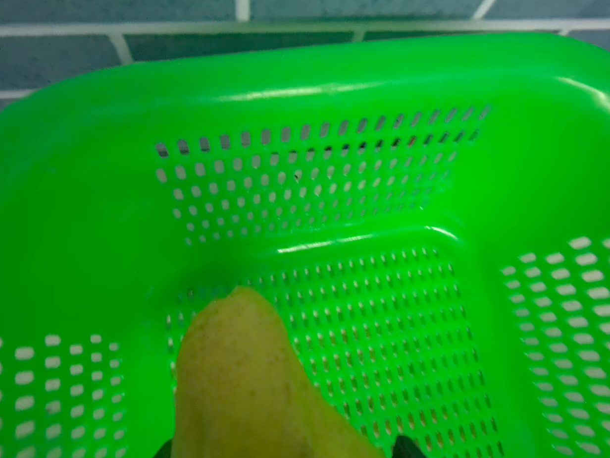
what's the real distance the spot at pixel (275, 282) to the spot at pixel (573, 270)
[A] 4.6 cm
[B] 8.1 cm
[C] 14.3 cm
C
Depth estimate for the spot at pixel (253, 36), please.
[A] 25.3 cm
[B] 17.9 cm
B
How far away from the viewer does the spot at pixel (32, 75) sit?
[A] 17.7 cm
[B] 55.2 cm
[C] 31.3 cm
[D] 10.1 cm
A
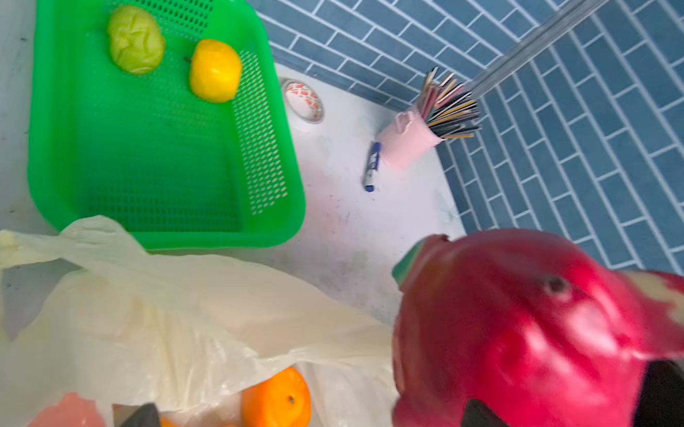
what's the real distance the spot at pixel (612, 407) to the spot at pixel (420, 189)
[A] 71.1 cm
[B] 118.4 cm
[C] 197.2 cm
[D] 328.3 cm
A
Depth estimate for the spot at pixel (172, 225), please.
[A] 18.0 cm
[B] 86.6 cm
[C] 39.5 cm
C
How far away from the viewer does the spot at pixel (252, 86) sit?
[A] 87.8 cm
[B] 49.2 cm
B
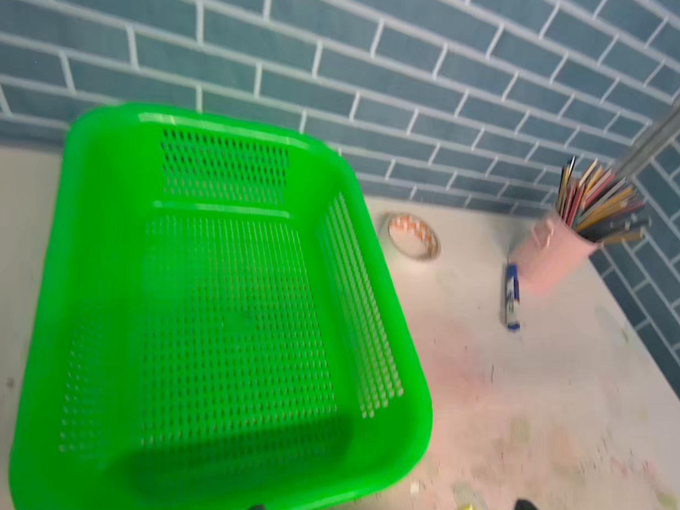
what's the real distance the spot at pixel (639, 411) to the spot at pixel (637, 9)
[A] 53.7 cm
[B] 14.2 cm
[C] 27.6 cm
A
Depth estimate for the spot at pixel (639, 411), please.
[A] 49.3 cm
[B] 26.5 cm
A
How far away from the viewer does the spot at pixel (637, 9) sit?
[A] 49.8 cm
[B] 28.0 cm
A
